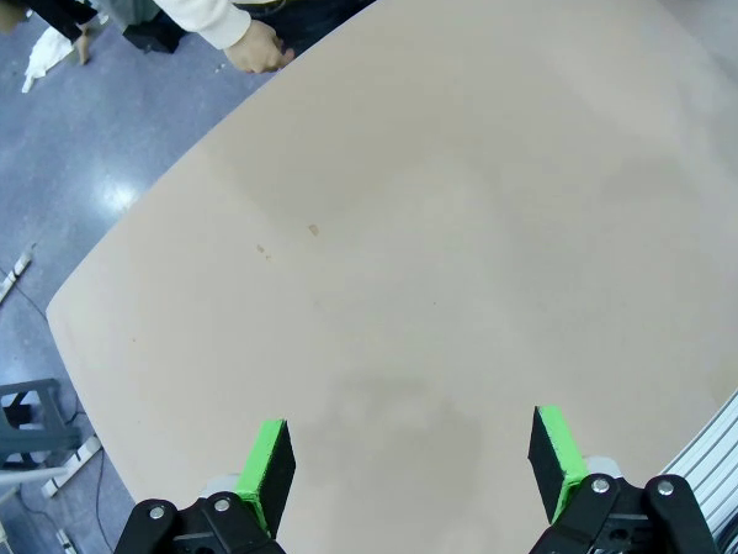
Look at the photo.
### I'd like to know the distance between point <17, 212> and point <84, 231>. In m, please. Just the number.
0.611

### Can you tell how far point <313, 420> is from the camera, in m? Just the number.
0.406

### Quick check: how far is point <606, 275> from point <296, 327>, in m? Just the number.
0.297

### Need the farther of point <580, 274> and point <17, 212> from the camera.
point <17, 212>

